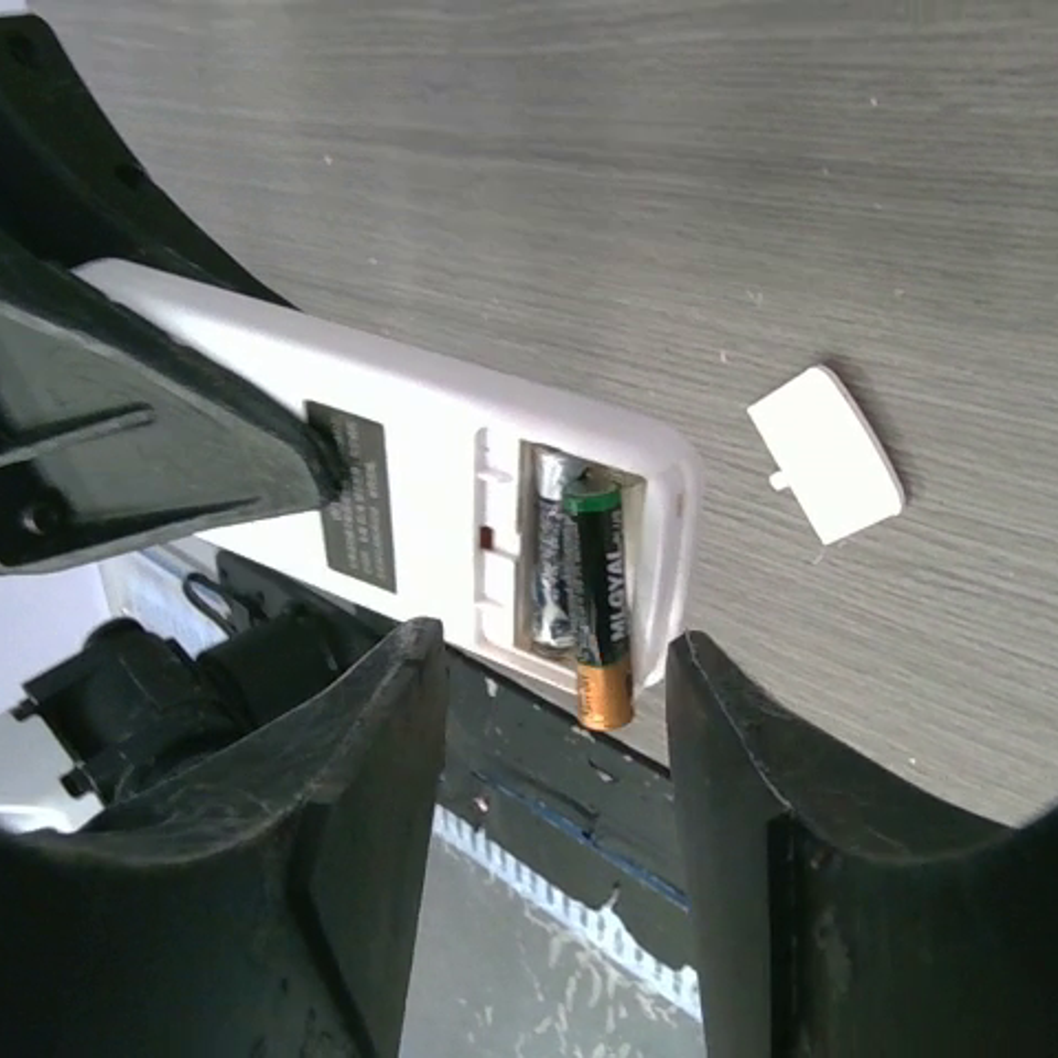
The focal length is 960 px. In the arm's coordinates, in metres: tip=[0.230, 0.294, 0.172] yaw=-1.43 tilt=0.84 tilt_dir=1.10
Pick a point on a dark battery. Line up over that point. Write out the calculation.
Dark battery: pixel (591, 497)
Going straight down, the gripper lands at: (597, 616)
Gap right in the image ≈ -0.002 m
Gap up in the image ≈ 0.021 m
Image right, in the arm's axes = (cos(yaw), sin(yaw)) = (cos(-1.43), sin(-1.43)) = (0.140, -0.990)
Image up, in the arm's axes = (-sin(yaw), cos(yaw)) = (0.990, 0.140)
Move = gap right · image right + gap up · image up = -0.002 · (0.140, -0.990) + 0.021 · (0.990, 0.140) = (0.021, 0.005) m
New position = tip + move = (0.230, 0.294) + (0.021, 0.005) = (0.251, 0.299) m
Length of the move = √(0.021² + 0.005²) = 0.022 m
Lined up before moving (within 0.02 m)? 0.022 ≥ 0.02, so no
